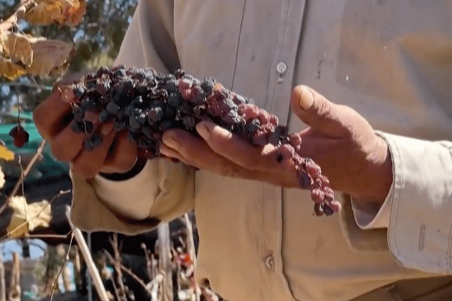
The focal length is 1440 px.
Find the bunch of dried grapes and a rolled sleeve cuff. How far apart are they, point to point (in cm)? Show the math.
Bunch of dried grapes: pixel (185, 110), depth ≈ 118.8 cm
Rolled sleeve cuff: pixel (422, 203), depth ≈ 121.1 cm
Gap across the image ≈ 21.5 cm
Depth gap = 121.1 - 118.8 = 2.3 cm
Distance = √(gap across the image² + depth gap²) = √(21.5² + 2.3²) = 21.6 cm
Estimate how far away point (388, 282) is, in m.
1.296
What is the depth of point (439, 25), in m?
1.288
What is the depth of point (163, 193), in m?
1.439
